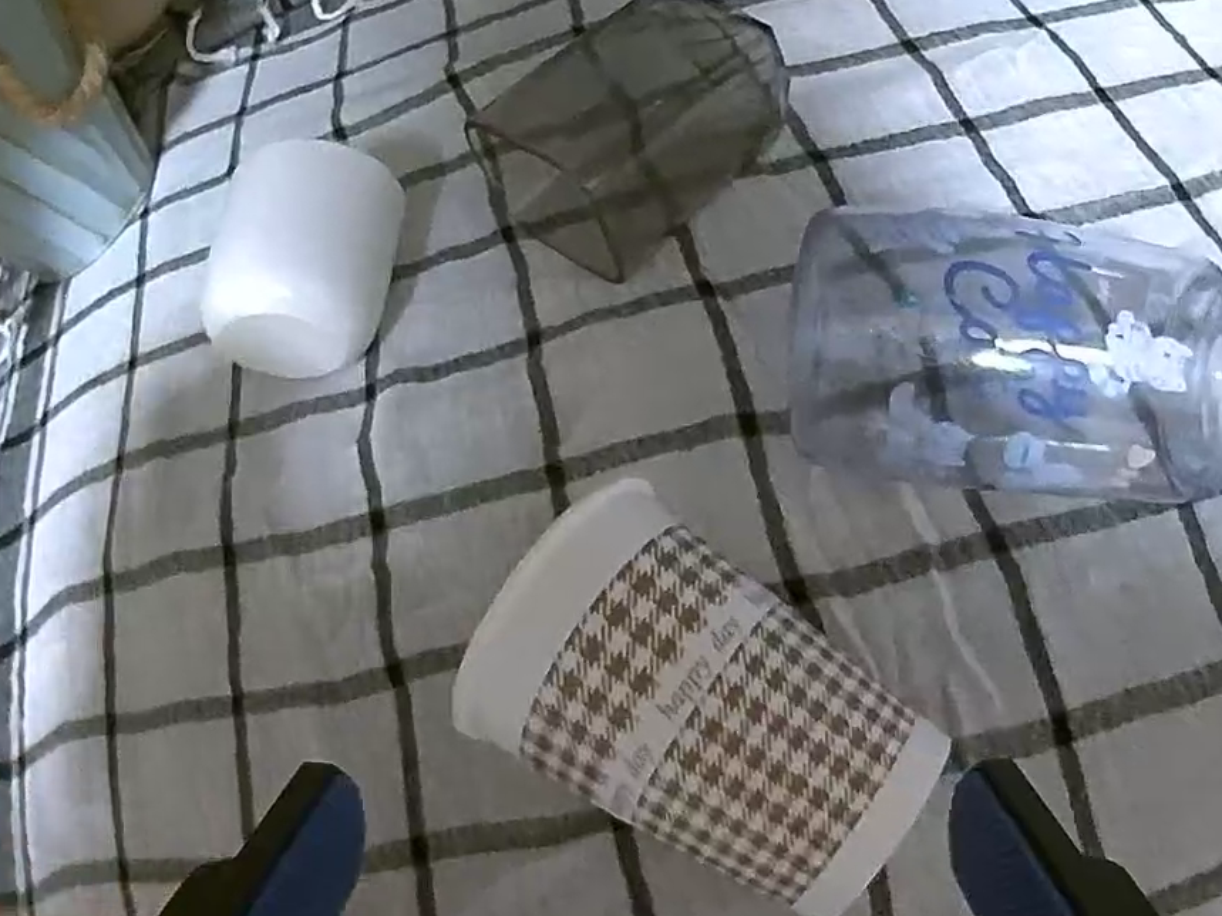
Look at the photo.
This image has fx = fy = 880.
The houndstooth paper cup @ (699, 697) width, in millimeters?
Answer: About 58 mm.
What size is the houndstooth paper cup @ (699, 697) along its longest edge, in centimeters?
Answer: I'd guess 9.5 cm.
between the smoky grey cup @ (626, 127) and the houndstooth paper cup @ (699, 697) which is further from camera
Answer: the smoky grey cup
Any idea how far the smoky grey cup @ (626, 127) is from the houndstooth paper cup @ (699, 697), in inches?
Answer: 6.7 in
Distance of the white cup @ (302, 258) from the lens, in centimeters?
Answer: Roughly 25.3 cm.
